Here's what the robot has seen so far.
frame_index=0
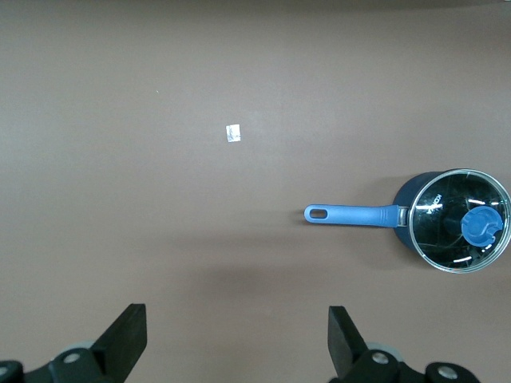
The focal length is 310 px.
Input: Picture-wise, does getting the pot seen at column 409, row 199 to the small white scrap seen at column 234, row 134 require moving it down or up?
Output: Up
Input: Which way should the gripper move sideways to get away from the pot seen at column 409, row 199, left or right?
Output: Left
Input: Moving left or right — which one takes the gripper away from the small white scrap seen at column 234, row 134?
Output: Right
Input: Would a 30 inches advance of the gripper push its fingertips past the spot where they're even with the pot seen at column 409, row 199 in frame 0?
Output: Yes
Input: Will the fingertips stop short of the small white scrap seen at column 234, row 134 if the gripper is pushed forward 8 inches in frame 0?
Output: Yes
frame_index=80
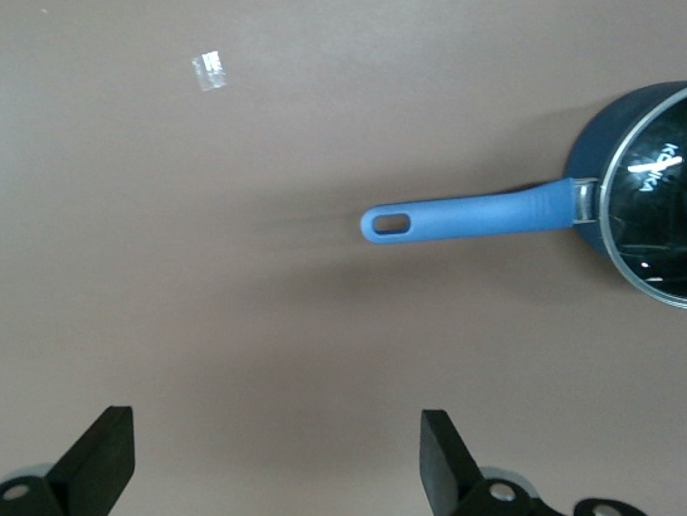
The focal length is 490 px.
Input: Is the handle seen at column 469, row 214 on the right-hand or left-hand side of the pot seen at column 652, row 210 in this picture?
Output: Left
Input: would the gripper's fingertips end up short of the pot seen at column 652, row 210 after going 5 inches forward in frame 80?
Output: Yes
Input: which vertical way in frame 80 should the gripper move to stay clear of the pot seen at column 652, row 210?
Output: Down
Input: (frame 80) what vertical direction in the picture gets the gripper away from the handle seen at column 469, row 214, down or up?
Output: Down
